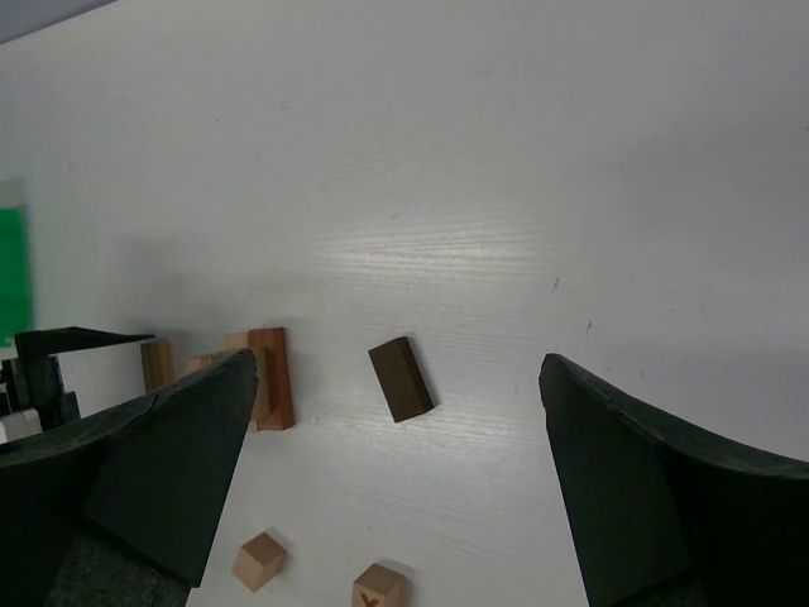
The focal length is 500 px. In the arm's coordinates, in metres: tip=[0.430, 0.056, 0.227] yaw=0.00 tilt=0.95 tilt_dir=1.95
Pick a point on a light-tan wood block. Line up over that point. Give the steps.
Light-tan wood block: at (381, 587)
Spot straight below the gripper: (551, 322)
Gap right in the image ≈ -0.123 m
Gap up in the image ≈ -0.208 m
Image right, in the arm's axes = (cos(yaw), sin(yaw)) = (cos(0.00), sin(0.00)) = (1.000, 0.000)
Image up, in the arm's axes = (-sin(yaw), cos(yaw)) = (0.000, 1.000)
Move = gap right × image right + gap up × image up = -0.123 × (1.000, 0.000) + (-0.208) × (0.000, 1.000) = (-0.123, -0.208) m
Target = tip + move = (0.430, 0.056) + (-0.123, -0.208) = (0.307, -0.152) m
Length of the move = √((-0.123)² + (-0.208)²) = 0.242 m
Lined up before moving (within 0.02 m)? 0.242 ≥ 0.02, so no
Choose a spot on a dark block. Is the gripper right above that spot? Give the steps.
Dark block: at (402, 385)
Spot straight below the gripper: (551, 322)
Gap right in the image ≈ -0.107 m
Gap up in the image ≈ -0.049 m
Image right, in the arm's axes = (cos(yaw), sin(yaw)) = (cos(0.00), sin(0.00)) = (1.000, 0.000)
Image up, in the arm's axes = (-sin(yaw), cos(yaw)) = (0.000, 1.000)
Move = gap right × image right + gap up × image up = -0.107 × (1.000, 0.000) + (-0.049) × (0.000, 1.000) = (-0.107, -0.049) m
Target = tip + move = (0.430, 0.056) + (-0.107, -0.049) = (0.323, 0.007) m
Length of the move = √((-0.107)² + (-0.049)²) = 0.118 m
Lined up (within 0.02 m)? 0.118 ≥ 0.02, so no
